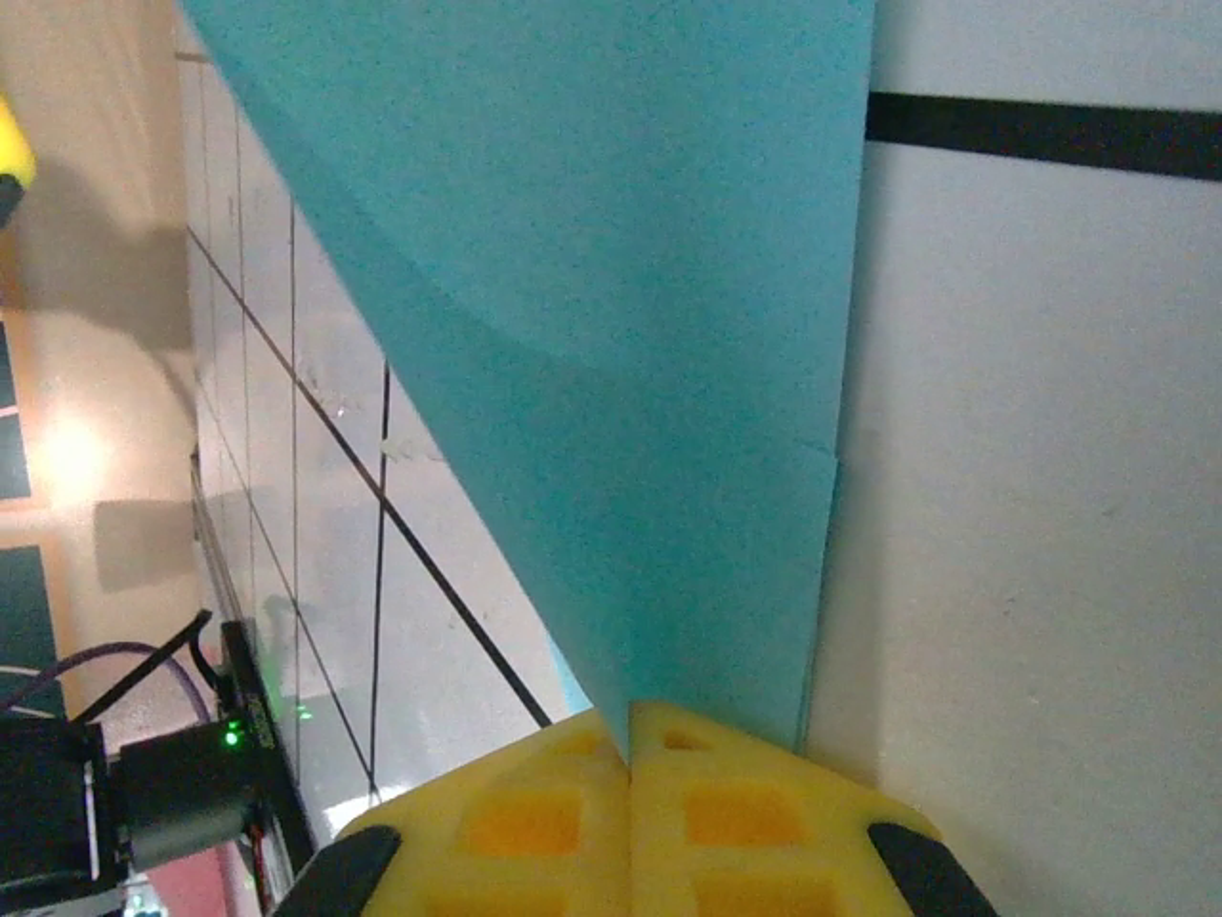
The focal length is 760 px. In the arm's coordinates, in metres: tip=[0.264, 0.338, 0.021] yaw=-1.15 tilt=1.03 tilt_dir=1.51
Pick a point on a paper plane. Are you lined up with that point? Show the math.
Paper plane: at (611, 383)
Where the gripper would land if lowered vertically: (687, 726)
Gap right in the image ~ 0.012 m, after correcting for the viewing angle (in raw pixels, the point is left of the landing spot)
Gap up in the image ~ 0.044 m
Image right, in the arm's axes = (cos(yaw), sin(yaw)) = (cos(-1.15), sin(-1.15)) = (0.408, -0.913)
Image up, in the arm's axes = (-sin(yaw), cos(yaw)) = (0.913, 0.408)
Move = gap right * image right + gap up * image up = 0.012 * (0.408, -0.913) + 0.044 * (0.913, 0.408) = (0.045, 0.007) m
New position = tip + move = (0.264, 0.338) + (0.045, 0.007) = (0.309, 0.345) m
Distance to move = sqrt(0.045**2 + 0.007**2) = 0.046 m
Lined up (within 0.02 m)? 0.046 >= 0.02, so no
